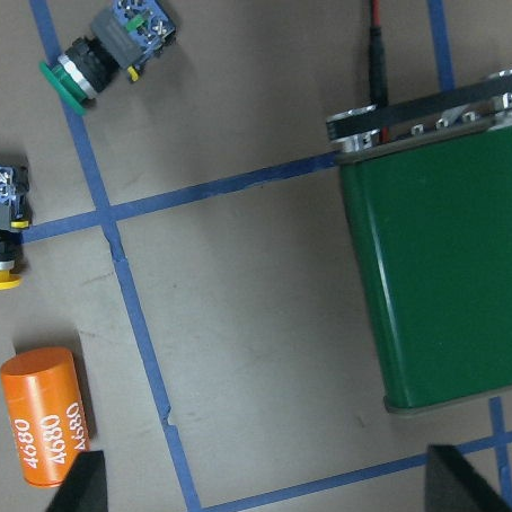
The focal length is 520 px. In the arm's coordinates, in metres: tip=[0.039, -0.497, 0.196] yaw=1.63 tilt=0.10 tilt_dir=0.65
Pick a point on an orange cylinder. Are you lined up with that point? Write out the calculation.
Orange cylinder: pixel (45, 411)
Going straight down, the gripper lands at: (224, 297)
Error right in the picture ≈ -0.117 m
Error up in the picture ≈ -0.060 m
Picture right, in the arm's axes = (cos(yaw), sin(yaw)) = (cos(1.63), sin(1.63)) = (-0.059, 0.998)
Picture up, in the arm's axes = (-sin(yaw), cos(yaw)) = (-0.998, -0.059)
Move = error right × picture right + error up × picture up = -0.117 × (-0.059, 0.998) + (-0.060) × (-0.998, -0.059) = (0.067, -0.113) m
Target = tip + move = (0.039, -0.497) + (0.067, -0.113) = (0.106, -0.610) m
Length of the move = √(0.067² + (-0.113)²) = 0.131 m
Lined up (within 0.02 m)? 0.131 ≥ 0.02, so no
